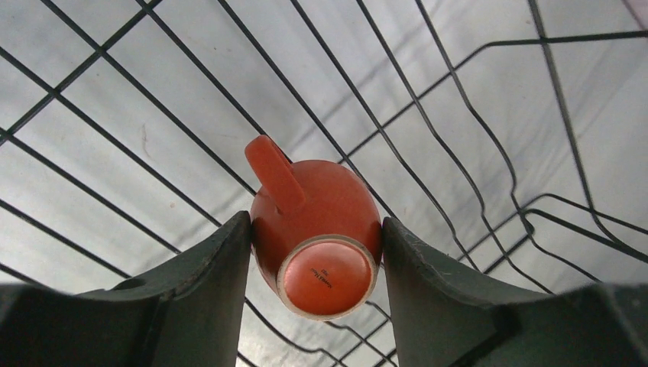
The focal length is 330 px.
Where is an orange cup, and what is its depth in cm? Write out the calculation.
Position in the image: (313, 212)
Opposite edges: (310, 160), (323, 320)
Size in the image = √((323 - 310)² + (320 - 160)²) = 161 px
Actual size ≈ 6.5 cm
Distance from the camera = focal length × actual size / size in the image = 330 × 6.5 / 161 = 13.3 cm
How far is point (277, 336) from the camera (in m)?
0.253
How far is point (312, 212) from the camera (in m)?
0.122
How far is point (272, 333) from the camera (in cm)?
25.0
